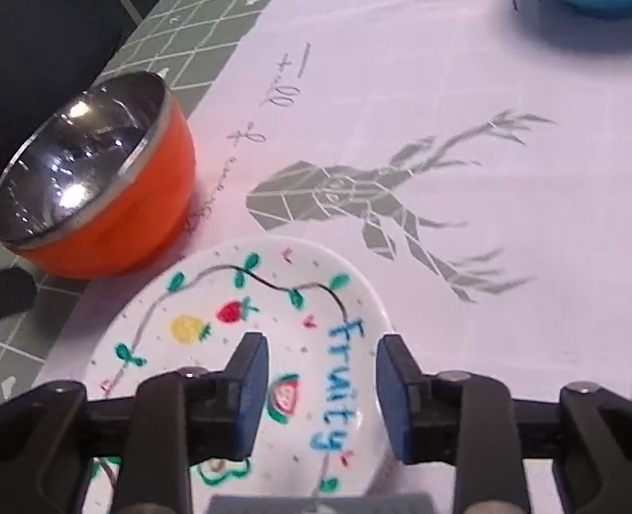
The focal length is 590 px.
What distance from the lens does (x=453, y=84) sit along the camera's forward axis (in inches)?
12.26

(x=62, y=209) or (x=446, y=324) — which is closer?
(x=446, y=324)

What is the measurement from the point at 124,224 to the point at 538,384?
19.7 cm

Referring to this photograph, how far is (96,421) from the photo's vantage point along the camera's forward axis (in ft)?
0.290

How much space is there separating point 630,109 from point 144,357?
25.0cm

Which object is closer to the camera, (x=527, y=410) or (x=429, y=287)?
(x=527, y=410)

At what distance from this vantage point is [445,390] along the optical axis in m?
0.098

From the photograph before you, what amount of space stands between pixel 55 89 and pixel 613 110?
0.576 m

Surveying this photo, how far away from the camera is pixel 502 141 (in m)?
0.270

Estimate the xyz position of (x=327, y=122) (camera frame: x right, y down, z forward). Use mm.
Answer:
(7, -77, 336)

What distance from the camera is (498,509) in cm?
6.0

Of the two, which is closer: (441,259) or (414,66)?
(441,259)

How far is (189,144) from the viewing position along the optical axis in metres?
0.306

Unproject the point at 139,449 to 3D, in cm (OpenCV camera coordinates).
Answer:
(-2.3, 2.6, 7.4)

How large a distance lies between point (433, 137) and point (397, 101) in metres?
0.042

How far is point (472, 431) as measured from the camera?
0.080m

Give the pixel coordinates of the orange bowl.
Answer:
(102, 188)

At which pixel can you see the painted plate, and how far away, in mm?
[308, 359], 218 mm

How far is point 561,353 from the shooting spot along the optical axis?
198mm
